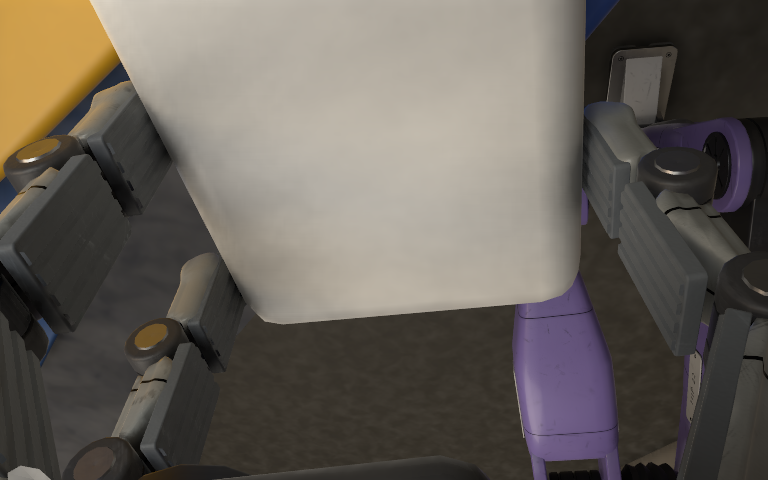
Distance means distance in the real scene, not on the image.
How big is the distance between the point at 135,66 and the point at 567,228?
10.6 cm

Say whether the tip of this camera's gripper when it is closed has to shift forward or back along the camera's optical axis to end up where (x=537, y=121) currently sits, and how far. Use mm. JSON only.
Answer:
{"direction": "back", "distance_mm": 26}

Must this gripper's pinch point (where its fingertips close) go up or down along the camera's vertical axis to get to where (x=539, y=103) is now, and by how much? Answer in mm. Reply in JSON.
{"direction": "up", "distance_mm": 18}

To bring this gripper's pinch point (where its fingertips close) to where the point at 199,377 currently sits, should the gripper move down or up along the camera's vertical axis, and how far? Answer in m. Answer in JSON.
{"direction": "down", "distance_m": 0.045}

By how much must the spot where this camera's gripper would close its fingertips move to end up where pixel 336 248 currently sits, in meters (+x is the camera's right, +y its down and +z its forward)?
(-0.012, 0.013, 0.003)

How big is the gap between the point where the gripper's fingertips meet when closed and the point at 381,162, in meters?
0.02

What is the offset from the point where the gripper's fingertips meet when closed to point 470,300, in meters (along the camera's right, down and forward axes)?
(0.024, 0.027, 0.013)

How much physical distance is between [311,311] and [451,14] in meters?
0.09

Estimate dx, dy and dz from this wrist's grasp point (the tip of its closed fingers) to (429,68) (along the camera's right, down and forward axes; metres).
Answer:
(0.009, -0.024, -0.032)

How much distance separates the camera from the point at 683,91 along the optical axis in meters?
1.01

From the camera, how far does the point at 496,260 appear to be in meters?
0.16

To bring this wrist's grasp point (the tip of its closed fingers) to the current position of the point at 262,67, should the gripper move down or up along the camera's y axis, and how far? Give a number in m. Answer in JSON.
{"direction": "up", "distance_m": 0.024}

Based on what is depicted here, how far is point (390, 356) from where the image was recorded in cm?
154.6

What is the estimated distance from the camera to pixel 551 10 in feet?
0.37

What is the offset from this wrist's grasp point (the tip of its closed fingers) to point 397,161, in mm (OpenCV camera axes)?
(3, -7, -17)

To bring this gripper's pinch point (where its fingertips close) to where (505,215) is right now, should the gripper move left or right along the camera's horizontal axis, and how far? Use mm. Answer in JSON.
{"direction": "right", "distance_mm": 29}

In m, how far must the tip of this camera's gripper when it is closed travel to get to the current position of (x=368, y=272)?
0.02

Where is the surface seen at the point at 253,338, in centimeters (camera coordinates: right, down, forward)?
(-33.1, 25.0, 153.5)

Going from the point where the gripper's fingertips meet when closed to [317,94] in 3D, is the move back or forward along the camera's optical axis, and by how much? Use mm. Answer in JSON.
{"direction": "back", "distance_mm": 27}

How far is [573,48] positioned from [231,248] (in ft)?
0.32
